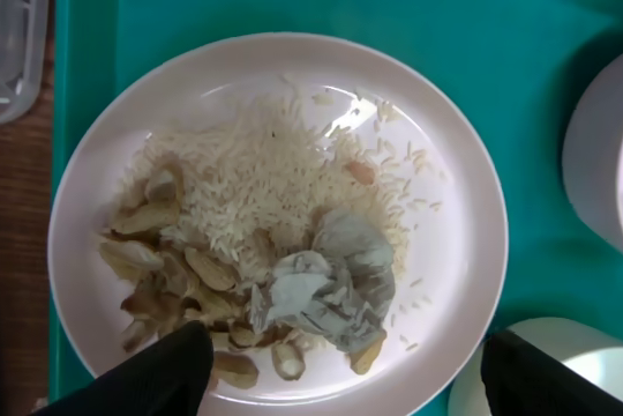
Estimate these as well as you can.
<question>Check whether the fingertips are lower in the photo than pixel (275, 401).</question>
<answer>No.</answer>
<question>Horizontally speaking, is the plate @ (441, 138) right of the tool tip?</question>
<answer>yes</answer>
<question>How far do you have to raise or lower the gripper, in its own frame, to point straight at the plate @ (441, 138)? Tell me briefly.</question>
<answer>Shift 2.9 centimetres up.</answer>
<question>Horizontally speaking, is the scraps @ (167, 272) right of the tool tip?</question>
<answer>no</answer>
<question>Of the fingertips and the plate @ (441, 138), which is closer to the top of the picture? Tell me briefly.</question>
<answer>The plate @ (441, 138) is closer to the top edge than the fingertips.</answer>
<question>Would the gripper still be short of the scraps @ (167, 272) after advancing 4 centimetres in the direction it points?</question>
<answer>yes</answer>
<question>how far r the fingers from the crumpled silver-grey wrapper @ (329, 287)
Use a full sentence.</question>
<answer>Measured at the fingertips, my distance to the crumpled silver-grey wrapper @ (329, 287) is 2.1 centimetres.</answer>
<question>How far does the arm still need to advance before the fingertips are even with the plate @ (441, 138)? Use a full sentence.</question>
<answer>Depth-wise, along the approach, the plate @ (441, 138) lies in front of the fingers by 8.7 centimetres.</answer>
